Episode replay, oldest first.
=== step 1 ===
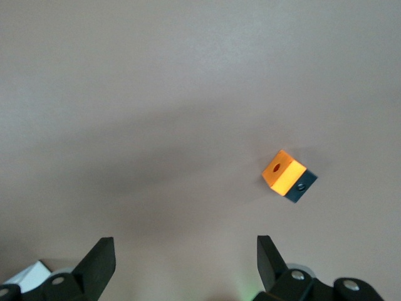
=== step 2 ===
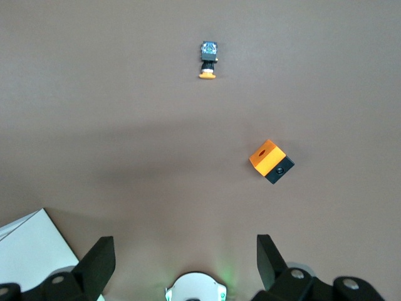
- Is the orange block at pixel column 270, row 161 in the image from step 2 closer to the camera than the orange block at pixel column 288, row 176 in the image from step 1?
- No.
